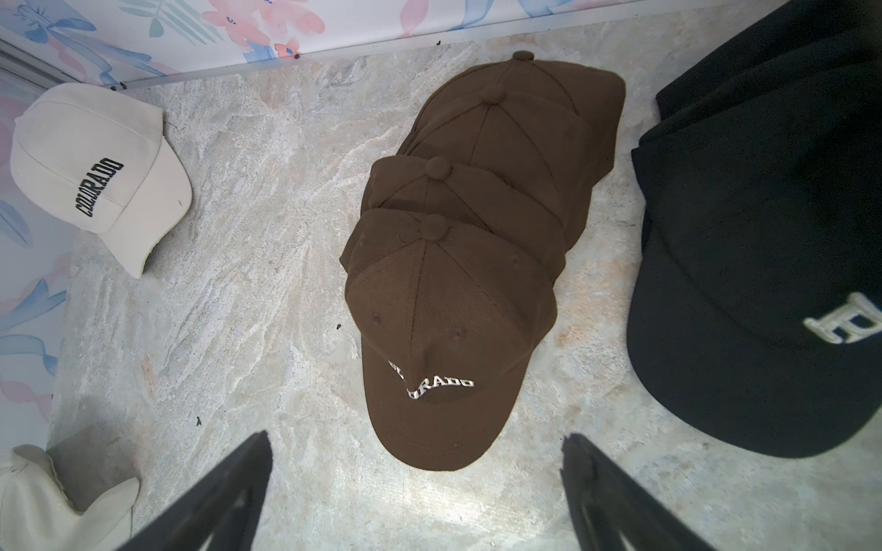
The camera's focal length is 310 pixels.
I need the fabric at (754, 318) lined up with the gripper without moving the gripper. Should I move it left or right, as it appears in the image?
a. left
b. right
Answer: a
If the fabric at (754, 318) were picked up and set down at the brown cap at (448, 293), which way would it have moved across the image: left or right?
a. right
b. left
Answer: b
